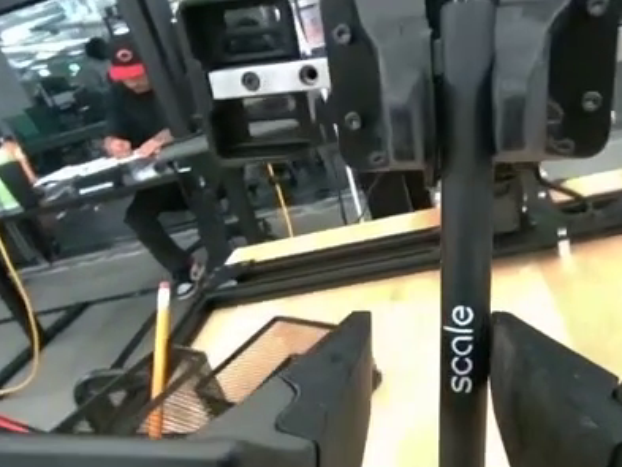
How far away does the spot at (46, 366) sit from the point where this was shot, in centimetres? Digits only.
248.2
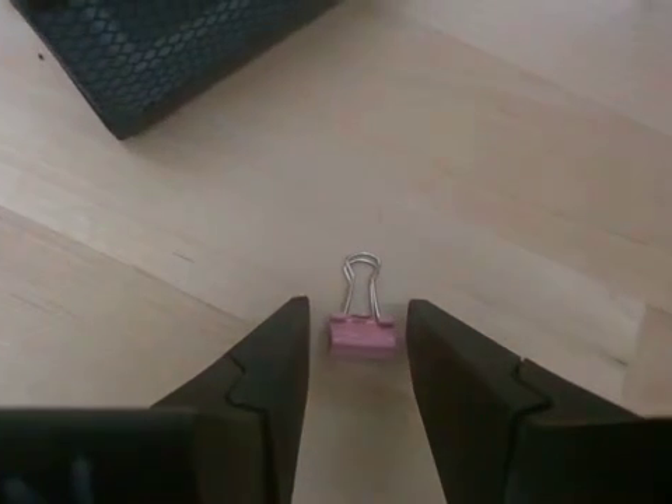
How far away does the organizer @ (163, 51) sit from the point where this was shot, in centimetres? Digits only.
10.3
